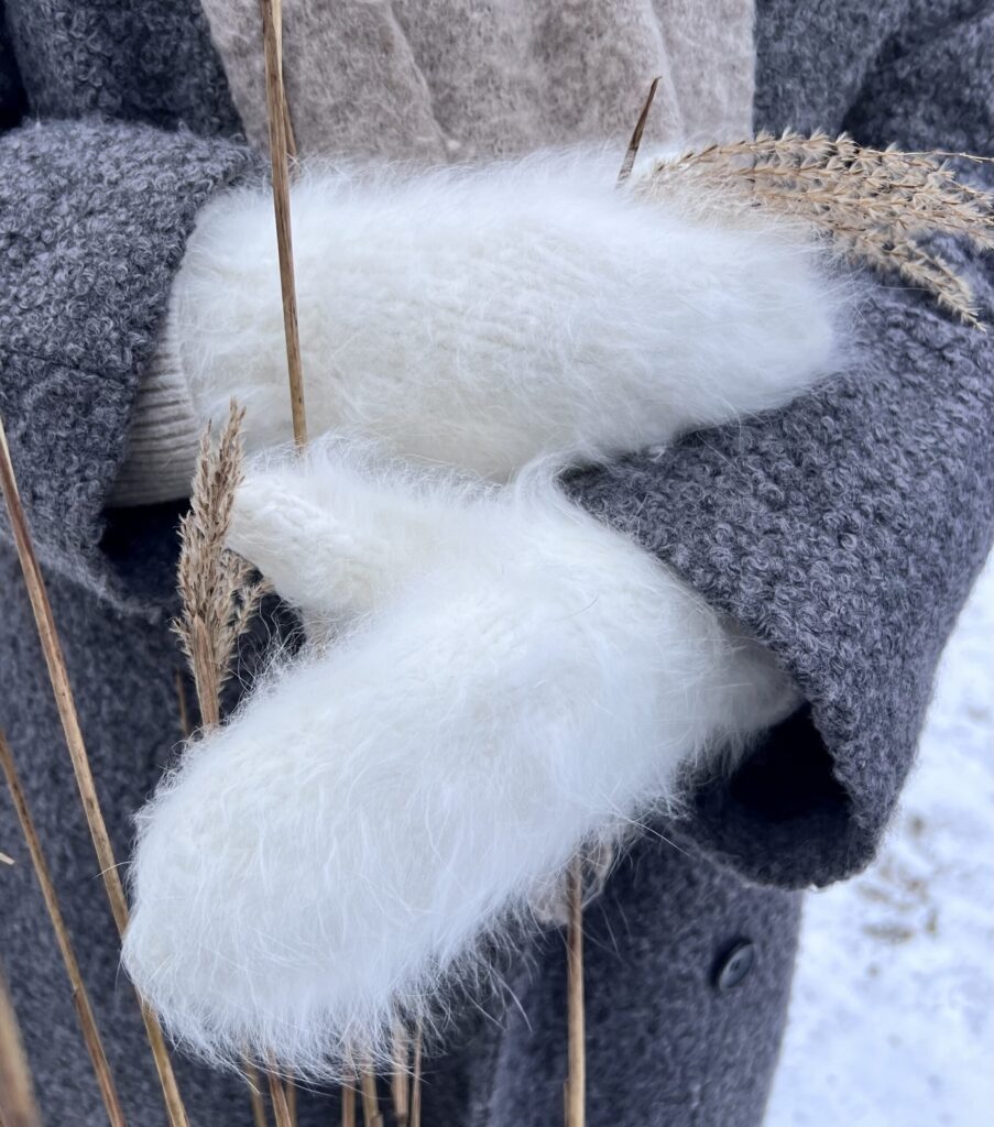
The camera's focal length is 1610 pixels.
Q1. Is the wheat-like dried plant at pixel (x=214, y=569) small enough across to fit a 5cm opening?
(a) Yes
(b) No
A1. (a) Yes

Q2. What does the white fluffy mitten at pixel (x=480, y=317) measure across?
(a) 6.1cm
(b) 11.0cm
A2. (b) 11.0cm

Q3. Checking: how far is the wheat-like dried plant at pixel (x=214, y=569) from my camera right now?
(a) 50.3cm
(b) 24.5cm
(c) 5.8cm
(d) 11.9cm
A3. (a) 50.3cm

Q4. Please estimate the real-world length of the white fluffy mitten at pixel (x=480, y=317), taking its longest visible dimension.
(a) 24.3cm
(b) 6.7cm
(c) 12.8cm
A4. (a) 24.3cm

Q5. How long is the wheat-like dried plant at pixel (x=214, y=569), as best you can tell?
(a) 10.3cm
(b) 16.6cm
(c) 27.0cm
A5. (a) 10.3cm

